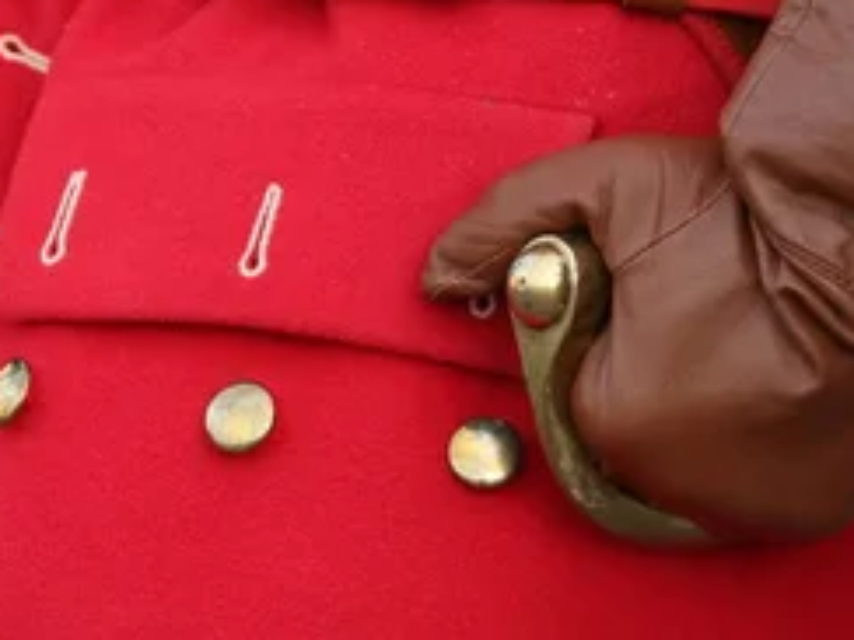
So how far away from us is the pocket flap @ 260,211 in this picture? I'd say 152.0 cm.
